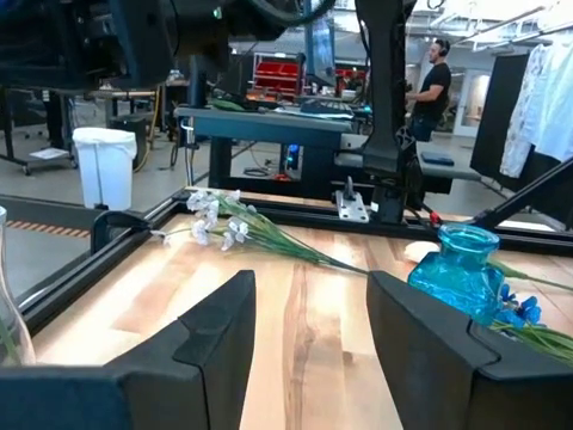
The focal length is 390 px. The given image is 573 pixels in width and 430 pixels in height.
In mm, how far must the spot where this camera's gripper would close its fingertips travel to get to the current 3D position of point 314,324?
301

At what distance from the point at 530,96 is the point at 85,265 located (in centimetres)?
483.1

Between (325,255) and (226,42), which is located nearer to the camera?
(226,42)

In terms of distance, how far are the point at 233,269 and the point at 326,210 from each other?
260 millimetres

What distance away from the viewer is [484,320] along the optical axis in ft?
0.983

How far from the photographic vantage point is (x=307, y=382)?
0.314 meters

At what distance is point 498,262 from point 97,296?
1.779ft

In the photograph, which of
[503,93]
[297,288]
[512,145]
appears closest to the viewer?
[297,288]

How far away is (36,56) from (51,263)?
228.2 centimetres

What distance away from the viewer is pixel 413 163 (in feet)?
2.025

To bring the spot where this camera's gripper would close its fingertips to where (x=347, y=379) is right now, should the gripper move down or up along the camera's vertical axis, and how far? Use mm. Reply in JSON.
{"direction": "down", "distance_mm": 118}

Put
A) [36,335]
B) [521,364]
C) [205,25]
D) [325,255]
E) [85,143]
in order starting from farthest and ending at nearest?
1. [85,143]
2. [325,255]
3. [36,335]
4. [205,25]
5. [521,364]

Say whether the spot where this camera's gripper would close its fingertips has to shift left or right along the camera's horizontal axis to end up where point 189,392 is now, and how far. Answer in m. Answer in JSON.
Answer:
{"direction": "left", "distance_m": 0.021}

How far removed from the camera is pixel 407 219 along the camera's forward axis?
67.9 centimetres

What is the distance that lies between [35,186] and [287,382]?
3.783m

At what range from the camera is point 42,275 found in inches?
78.25

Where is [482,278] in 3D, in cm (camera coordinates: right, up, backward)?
(15.4, -5.0, -30.5)

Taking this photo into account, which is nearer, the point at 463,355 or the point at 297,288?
the point at 463,355

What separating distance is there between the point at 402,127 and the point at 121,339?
0.478 m

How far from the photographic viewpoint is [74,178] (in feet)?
12.188

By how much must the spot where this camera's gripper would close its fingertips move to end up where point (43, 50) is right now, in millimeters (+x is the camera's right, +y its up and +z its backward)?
(-139, 109, -94)

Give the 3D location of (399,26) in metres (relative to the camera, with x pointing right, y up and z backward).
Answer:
(0.146, 0.244, -0.504)

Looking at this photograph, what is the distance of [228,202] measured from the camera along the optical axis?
23.61 inches

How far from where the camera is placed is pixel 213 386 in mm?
63

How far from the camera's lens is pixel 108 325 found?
357 millimetres

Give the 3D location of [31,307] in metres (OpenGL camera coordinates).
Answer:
(-0.233, -0.085, -0.344)

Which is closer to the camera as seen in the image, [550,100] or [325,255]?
[325,255]
